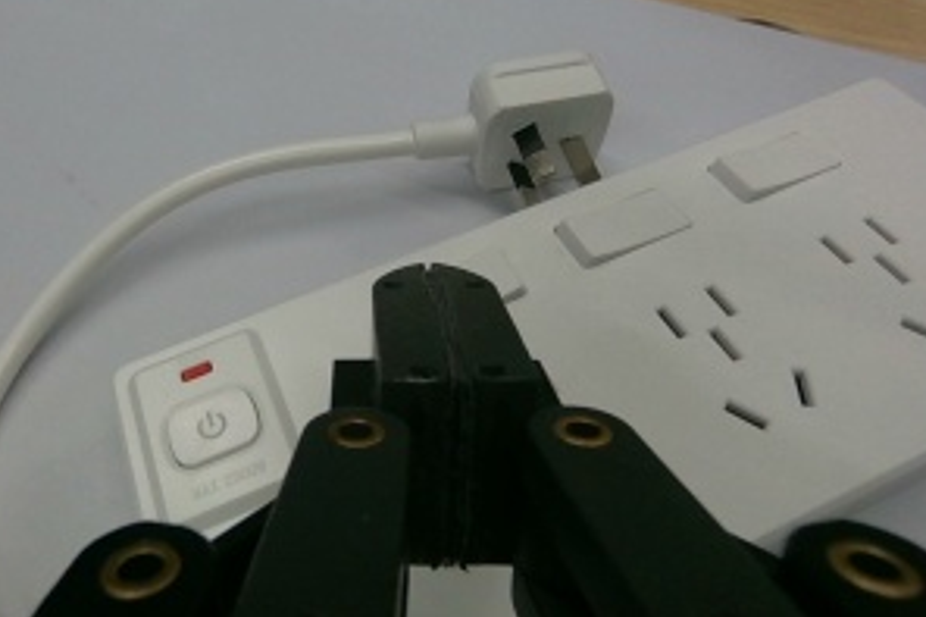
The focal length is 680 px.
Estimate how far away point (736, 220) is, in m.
0.158
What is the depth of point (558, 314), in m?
0.147
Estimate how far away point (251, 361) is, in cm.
14.5
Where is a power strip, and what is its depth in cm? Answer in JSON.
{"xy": [771, 295], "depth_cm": 14.5}
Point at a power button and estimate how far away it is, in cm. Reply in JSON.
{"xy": [214, 427], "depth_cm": 13.5}
